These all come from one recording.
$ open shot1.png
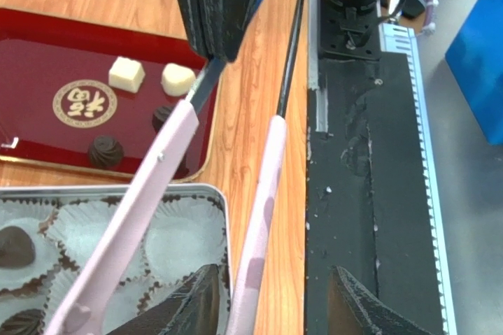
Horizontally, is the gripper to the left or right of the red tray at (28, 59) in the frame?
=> Right.
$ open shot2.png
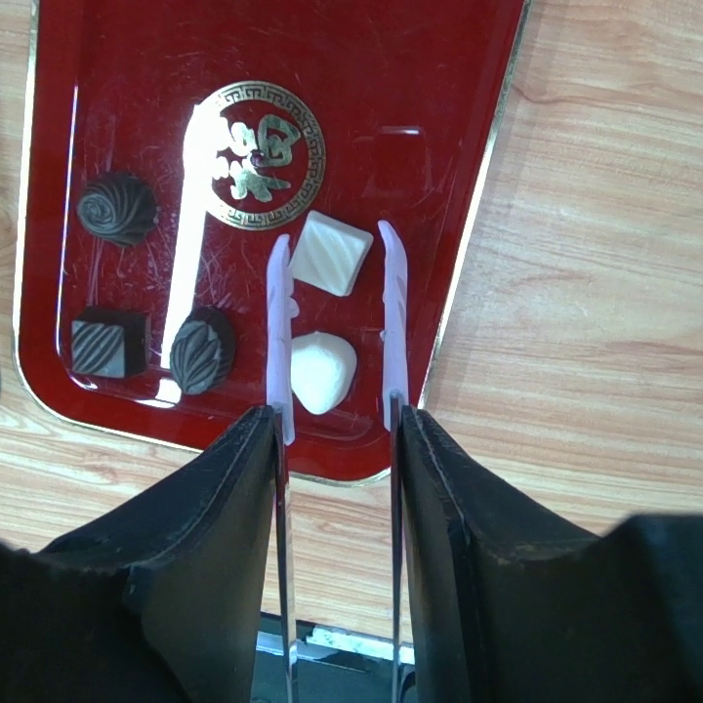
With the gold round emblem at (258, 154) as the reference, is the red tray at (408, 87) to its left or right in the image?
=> Right.
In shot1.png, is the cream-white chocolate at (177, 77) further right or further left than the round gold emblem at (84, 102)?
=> Right.
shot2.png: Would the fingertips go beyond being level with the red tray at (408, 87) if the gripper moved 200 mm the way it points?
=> Yep.
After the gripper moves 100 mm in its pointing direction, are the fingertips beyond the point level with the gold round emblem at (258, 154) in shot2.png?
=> Nope.
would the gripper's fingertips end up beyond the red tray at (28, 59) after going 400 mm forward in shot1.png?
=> Yep.
